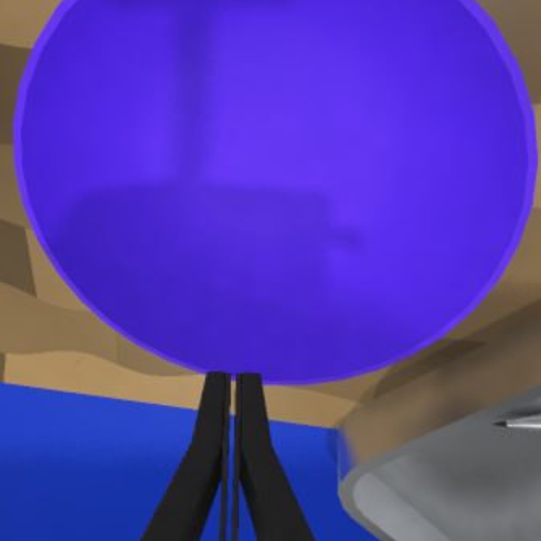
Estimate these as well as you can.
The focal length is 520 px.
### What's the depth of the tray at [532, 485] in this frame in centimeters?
34.0 cm

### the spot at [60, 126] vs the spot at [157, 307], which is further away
the spot at [157, 307]

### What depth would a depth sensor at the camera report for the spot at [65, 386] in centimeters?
33.3 cm

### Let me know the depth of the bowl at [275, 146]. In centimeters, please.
22.2 cm

